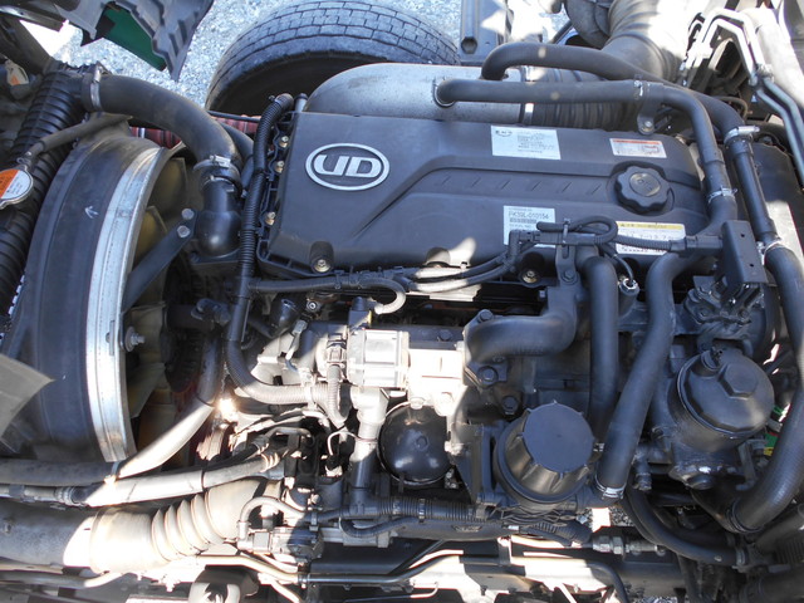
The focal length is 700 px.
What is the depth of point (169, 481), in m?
1.140
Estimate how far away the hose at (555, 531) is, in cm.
110.2
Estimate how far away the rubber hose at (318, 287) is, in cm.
98.6
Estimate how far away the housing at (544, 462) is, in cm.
101.2
